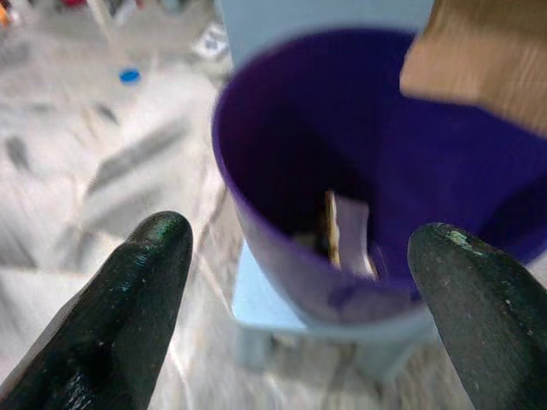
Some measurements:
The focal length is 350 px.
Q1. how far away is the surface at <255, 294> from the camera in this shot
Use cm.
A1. Maybe 48.8 cm.

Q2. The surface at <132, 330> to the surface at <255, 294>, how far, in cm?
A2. Around 43.8 cm, point to point.

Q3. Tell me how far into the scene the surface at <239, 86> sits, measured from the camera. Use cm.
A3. Maybe 30.0 cm.

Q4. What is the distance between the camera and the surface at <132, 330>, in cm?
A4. I'd estimate 6.2 cm.

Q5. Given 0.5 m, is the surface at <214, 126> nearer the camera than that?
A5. Yes

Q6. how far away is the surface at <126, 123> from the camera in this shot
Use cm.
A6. It's about 109.8 cm away.

